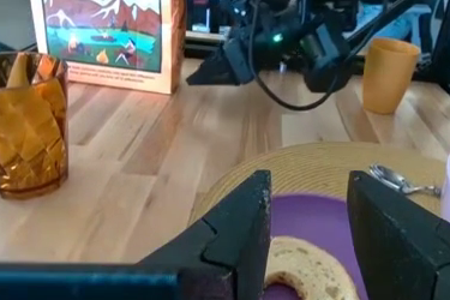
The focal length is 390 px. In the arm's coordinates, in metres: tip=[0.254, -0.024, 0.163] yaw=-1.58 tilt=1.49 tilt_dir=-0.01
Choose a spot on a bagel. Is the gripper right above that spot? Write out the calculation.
Bagel: at (303, 268)
Going straight down, the gripper lands: below the image
Gap right in the image ≈ 0.020 m
Gap up in the image ≈ 0.117 m
Image right, in the arm's axes = (cos(yaw), sin(yaw)) = (cos(-1.58), sin(-1.58)) = (-0.009, -1.000)
Image up, in the arm's axes = (-sin(yaw), cos(yaw)) = (1.000, -0.009)
Move = gap right × image right + gap up × image up = 0.020 × (-0.009, -1.000) + 0.117 × (1.000, -0.009) = (0.117, -0.021) m
New position = tip + move = (0.254, -0.024) + (0.117, -0.021) = (0.371, -0.045) m
Length of the move = √(0.117² + (-0.021)²) = 0.119 m
Lined up (within 0.02 m)? 0.119 ≥ 0.02, so no
